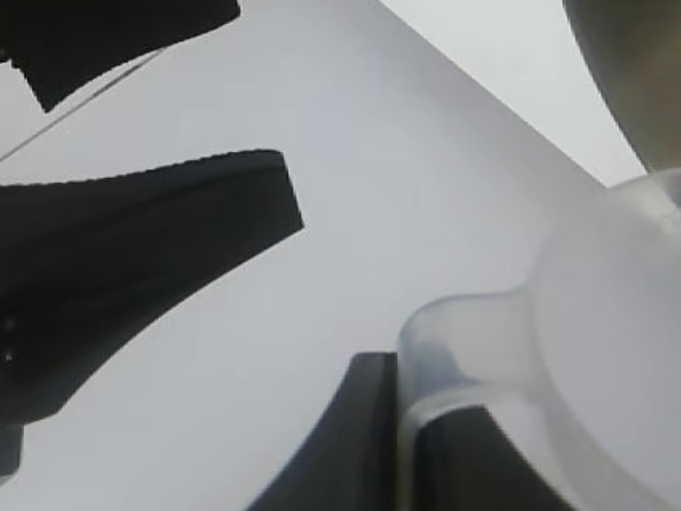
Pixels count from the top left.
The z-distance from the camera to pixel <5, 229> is 142 mm.
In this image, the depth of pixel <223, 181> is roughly 150 mm.
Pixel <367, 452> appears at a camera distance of 90 mm.
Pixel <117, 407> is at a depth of 558 mm.
